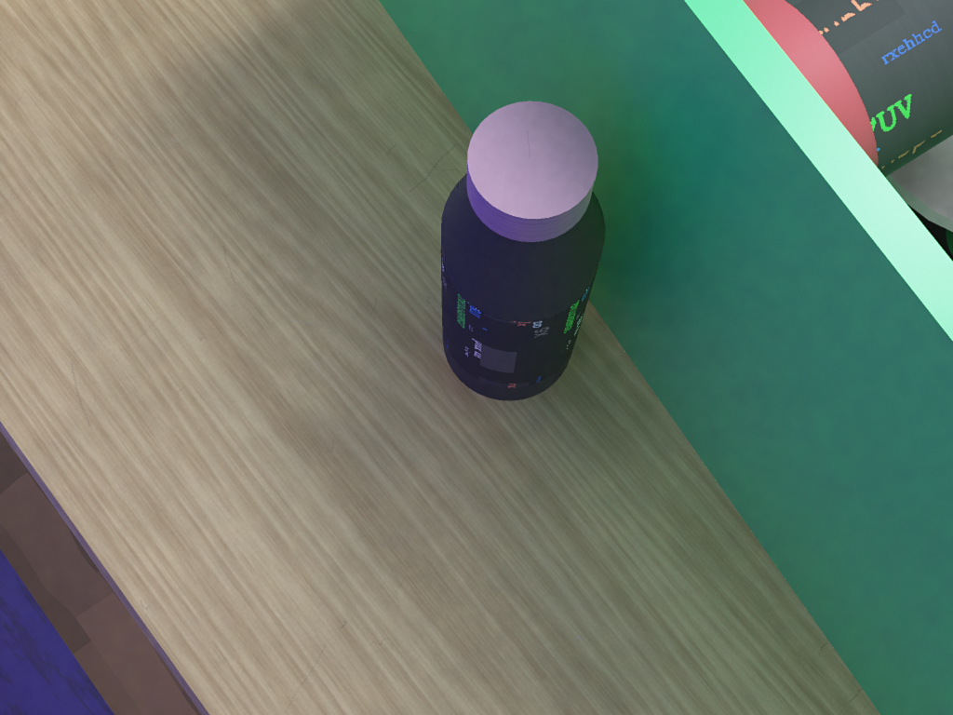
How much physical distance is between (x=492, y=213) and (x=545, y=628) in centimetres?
14.8

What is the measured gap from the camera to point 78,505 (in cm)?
38.2

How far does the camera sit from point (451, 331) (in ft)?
1.191

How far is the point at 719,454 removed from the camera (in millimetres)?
372

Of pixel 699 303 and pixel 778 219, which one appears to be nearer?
pixel 778 219

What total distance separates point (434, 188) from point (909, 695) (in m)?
0.216

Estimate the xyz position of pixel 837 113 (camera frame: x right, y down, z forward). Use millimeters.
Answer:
(84, -57, 288)

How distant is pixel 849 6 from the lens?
0.289 m

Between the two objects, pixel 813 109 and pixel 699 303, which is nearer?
pixel 813 109

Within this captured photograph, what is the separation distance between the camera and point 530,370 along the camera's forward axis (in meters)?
0.367

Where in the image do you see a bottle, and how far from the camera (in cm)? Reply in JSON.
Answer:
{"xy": [520, 250], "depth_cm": 29.6}

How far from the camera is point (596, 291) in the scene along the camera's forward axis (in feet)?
1.299

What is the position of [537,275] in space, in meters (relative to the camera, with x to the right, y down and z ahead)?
(0.015, -0.020, 0.304)

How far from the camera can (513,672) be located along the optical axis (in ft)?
1.212

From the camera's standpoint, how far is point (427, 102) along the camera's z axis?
429 millimetres

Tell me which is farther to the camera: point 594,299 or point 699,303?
point 594,299

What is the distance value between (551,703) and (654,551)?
0.056m

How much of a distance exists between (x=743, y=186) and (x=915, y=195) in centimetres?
12.0
